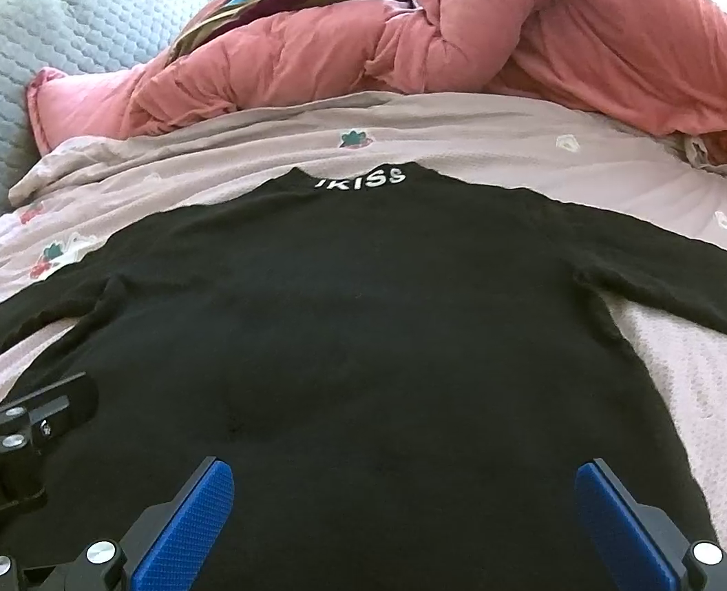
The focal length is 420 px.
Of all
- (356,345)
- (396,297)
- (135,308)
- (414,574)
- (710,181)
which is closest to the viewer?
(414,574)

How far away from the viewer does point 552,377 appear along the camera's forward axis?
212 mm

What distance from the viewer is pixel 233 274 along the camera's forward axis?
1.087ft

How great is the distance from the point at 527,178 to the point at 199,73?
0.534 m

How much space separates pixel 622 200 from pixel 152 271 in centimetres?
47.5

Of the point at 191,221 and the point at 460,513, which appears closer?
the point at 460,513

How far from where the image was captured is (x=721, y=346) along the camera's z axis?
21.4 centimetres

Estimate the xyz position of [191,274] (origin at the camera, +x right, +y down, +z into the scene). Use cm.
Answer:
(-14.9, -2.1, 34.6)

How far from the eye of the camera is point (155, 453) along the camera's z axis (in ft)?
0.637

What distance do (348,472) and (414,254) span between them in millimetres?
191

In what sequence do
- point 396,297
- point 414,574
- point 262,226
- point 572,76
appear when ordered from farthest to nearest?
1. point 572,76
2. point 262,226
3. point 396,297
4. point 414,574

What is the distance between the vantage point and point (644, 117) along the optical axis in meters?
0.502

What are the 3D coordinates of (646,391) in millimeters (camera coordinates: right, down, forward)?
(152, 48, 187)

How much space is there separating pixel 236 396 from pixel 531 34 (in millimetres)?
695

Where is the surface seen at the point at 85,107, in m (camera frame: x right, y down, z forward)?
(-0.599, -0.416, 0.695)

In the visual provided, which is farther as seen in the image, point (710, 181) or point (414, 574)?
point (710, 181)

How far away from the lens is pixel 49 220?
1.735 feet

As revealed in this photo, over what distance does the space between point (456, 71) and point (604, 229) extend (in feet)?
1.187

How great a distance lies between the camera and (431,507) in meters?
0.158

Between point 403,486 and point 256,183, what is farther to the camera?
point 256,183

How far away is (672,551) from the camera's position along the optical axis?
55 mm

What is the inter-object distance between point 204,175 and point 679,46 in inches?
25.33

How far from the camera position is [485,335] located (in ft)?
0.812
